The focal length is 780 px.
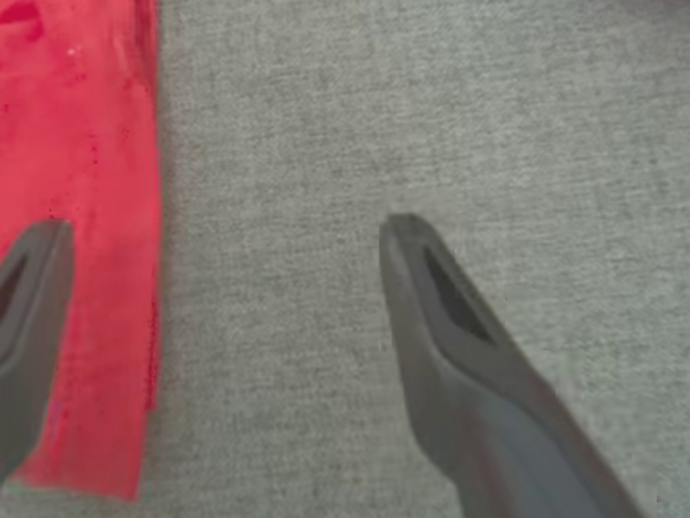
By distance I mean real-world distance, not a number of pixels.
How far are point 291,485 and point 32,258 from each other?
0.204 feet

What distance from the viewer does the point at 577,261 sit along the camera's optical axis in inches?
5.65

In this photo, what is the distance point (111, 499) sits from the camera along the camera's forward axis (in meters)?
0.133

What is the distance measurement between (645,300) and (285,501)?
0.235ft

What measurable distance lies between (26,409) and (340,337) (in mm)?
64

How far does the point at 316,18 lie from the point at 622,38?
2.31 inches

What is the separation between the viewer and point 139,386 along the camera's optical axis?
131 millimetres

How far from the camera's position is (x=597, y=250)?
0.144 m

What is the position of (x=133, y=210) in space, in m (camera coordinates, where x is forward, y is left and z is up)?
(0.141, 0.040, 0.009)

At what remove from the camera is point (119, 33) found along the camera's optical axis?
0.148 metres

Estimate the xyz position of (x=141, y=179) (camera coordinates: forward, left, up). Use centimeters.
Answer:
(14.3, 3.9, 1.5)

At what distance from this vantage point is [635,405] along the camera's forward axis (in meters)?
0.139

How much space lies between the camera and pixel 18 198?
0.144 m

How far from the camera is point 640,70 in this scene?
151mm

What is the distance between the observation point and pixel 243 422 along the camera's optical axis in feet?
0.445

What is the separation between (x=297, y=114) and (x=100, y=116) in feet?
0.128

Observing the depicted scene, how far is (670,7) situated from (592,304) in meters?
0.061

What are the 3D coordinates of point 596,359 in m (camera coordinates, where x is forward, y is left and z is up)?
(0.140, -0.043, -0.017)
